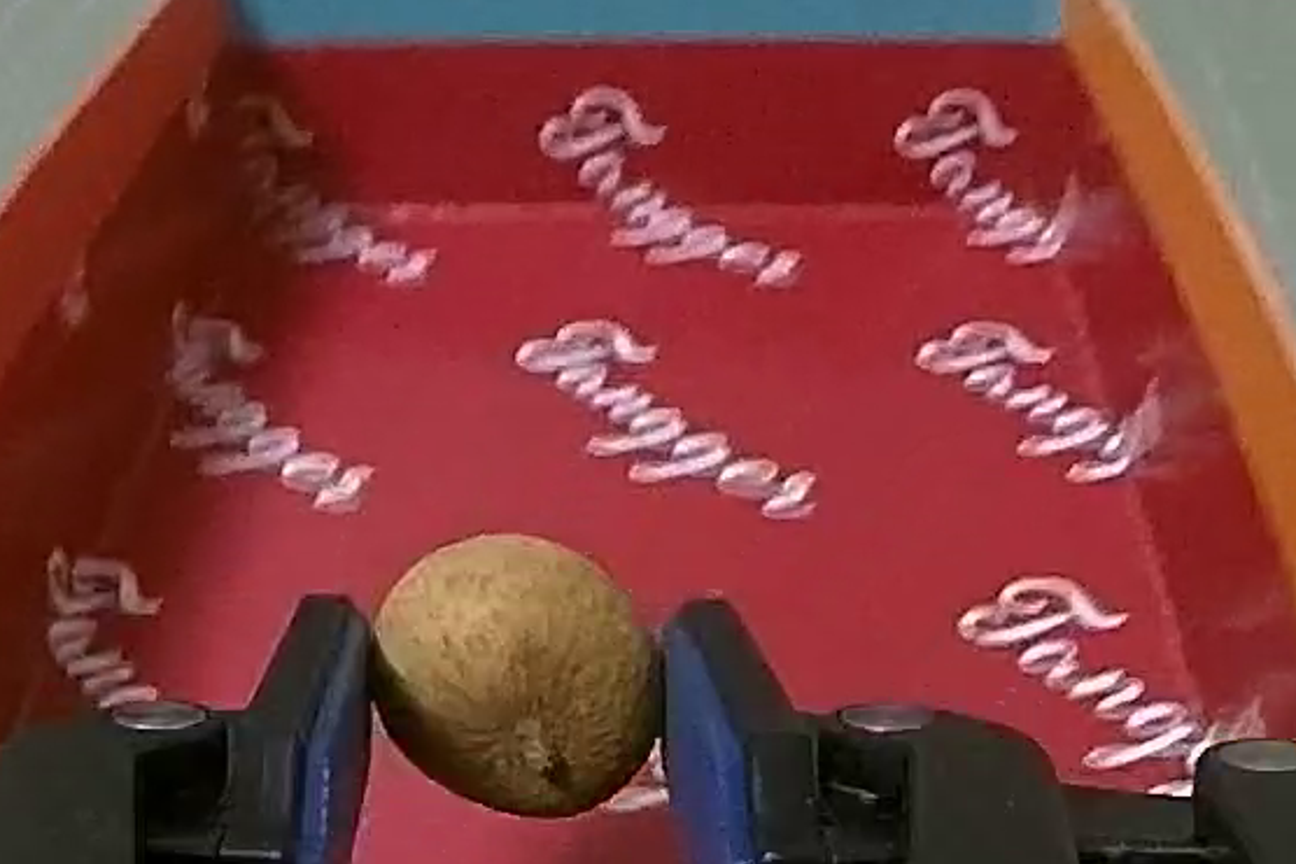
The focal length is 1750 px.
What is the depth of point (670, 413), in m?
0.281
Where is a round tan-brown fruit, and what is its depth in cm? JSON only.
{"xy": [513, 648], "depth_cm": 14.0}
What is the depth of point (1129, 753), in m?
0.207
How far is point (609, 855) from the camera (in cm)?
20.0
